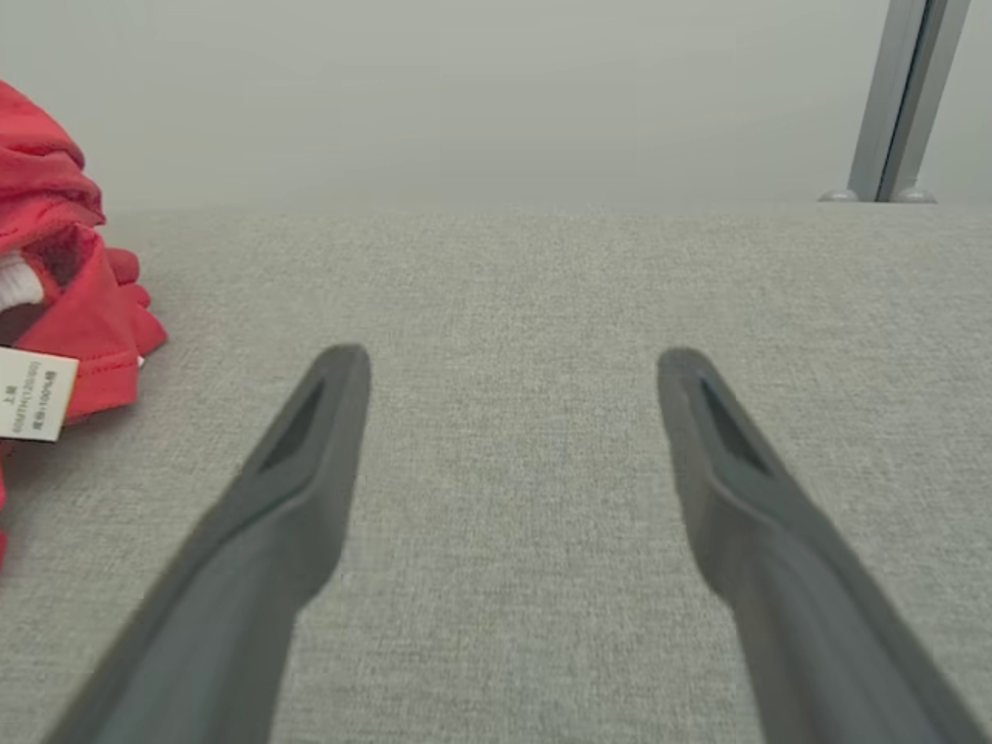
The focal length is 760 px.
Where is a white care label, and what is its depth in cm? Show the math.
Location: (6, 395)
Opposite edges: (1, 435), (16, 349)
Size in the image = sqrt((16 - 1)^2 + (435 - 349)^2) = 87 px
Real size: about 2.6 cm
Depth = focal length * real size / size in the image = 760 * 2.6 / 87 = 22.7 cm
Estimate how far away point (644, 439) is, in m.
0.248
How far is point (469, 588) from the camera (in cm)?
20.4
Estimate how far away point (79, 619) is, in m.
0.202
